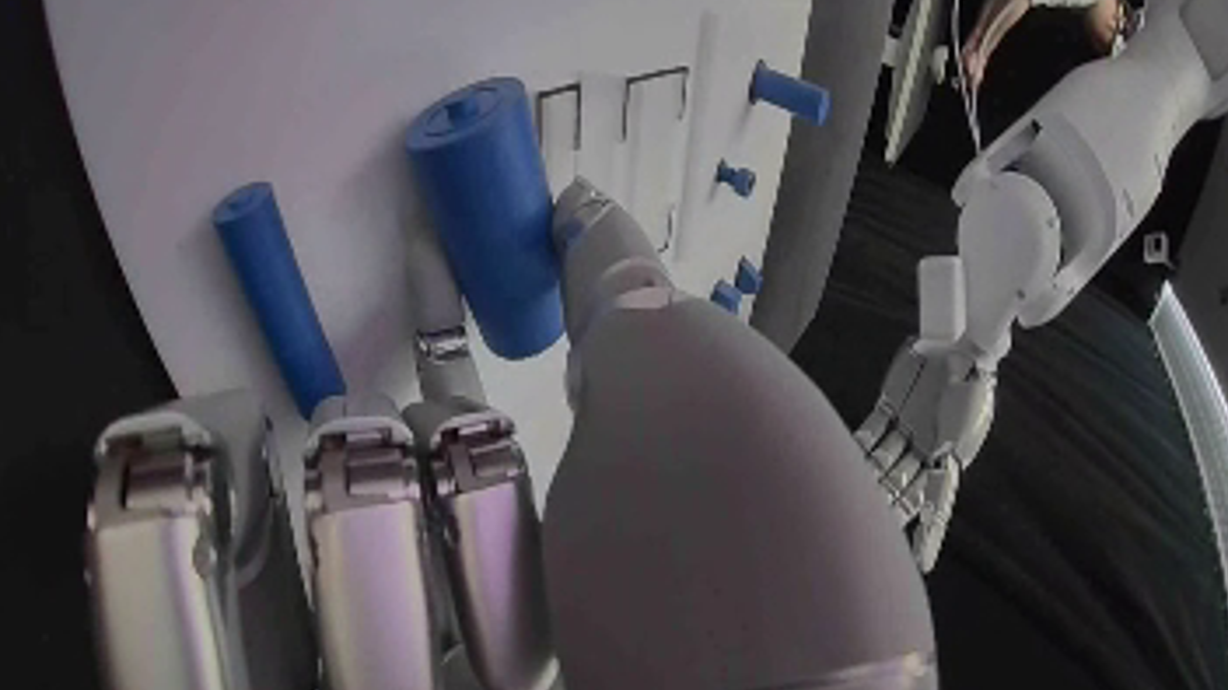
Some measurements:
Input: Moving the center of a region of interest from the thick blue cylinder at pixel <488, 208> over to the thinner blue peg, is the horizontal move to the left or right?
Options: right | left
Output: left
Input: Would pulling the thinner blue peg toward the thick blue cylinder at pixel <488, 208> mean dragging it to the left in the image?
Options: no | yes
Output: no
